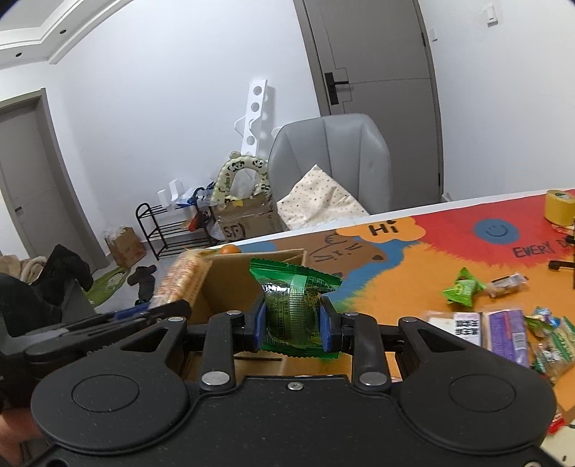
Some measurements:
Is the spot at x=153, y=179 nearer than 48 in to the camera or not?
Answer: no
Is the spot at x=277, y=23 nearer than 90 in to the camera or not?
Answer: yes
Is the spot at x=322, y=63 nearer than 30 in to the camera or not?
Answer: no
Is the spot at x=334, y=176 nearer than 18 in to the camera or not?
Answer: no
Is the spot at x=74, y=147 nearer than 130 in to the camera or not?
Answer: yes
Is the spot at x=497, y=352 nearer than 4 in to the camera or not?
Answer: no
